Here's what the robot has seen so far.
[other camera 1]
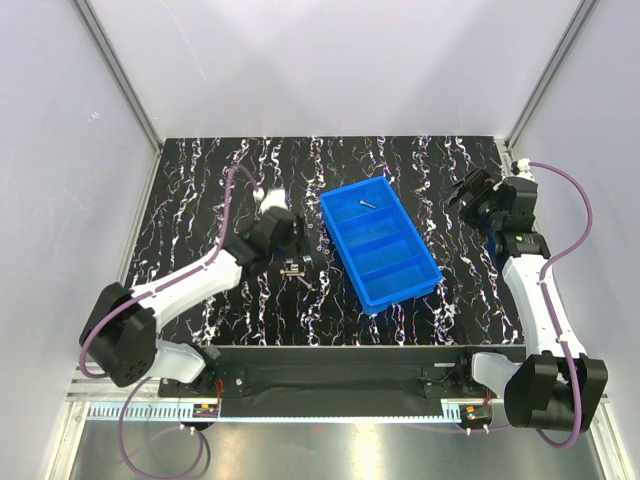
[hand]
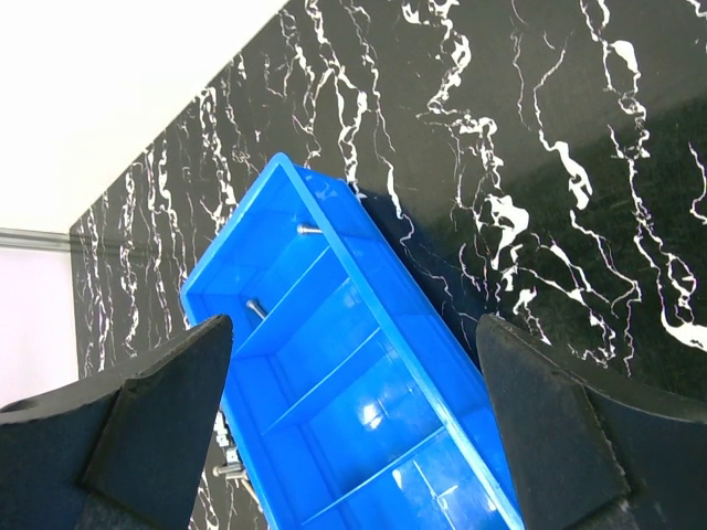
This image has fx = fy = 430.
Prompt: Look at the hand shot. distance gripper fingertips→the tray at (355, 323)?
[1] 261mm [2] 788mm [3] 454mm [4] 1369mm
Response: 1

